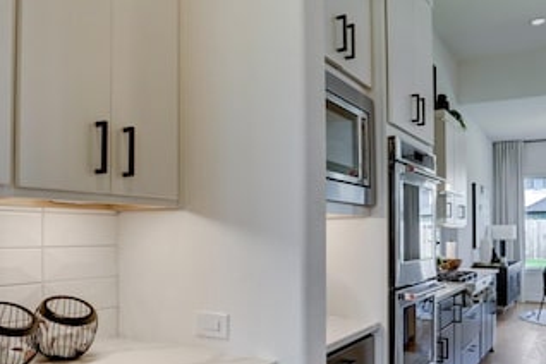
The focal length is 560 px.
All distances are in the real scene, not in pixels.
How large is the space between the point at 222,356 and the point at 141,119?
0.78 meters

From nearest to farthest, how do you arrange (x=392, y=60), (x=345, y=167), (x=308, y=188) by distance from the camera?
(x=308, y=188) → (x=345, y=167) → (x=392, y=60)

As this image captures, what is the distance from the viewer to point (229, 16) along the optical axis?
1864 mm

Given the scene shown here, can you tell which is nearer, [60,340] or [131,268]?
[60,340]

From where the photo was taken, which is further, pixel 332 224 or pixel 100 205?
pixel 332 224

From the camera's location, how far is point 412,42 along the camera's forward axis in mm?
3020

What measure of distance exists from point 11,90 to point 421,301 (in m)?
2.19

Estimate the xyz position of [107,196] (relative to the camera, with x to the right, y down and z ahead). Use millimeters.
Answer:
(-467, 41, 1531)

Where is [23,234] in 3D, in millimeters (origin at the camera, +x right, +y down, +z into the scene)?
(-779, 162, 1660)

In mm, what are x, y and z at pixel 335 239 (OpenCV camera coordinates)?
(280, 270, 2620)

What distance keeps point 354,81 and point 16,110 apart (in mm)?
1469

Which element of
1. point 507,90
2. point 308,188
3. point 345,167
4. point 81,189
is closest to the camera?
point 81,189

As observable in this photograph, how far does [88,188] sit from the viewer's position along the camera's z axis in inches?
57.6

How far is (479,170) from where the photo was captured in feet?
28.7

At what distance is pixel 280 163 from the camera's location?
1734mm

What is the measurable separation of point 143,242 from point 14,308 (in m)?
0.52

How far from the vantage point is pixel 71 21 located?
4.80 feet

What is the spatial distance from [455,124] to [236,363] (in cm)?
432

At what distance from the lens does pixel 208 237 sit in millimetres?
1820

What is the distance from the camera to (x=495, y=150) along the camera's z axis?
10.4 m

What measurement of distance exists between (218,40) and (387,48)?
1058 mm

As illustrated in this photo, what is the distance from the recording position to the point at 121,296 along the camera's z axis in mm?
1985

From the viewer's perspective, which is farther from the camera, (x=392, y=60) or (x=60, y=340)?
(x=392, y=60)
